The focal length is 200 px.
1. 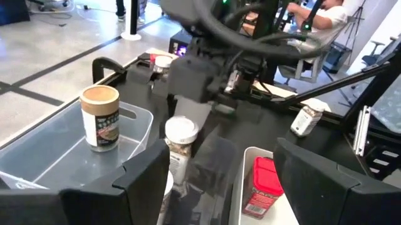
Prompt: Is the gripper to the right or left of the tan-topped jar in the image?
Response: right

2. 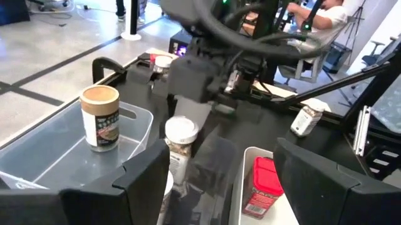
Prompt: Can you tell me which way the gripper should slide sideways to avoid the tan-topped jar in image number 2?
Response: right

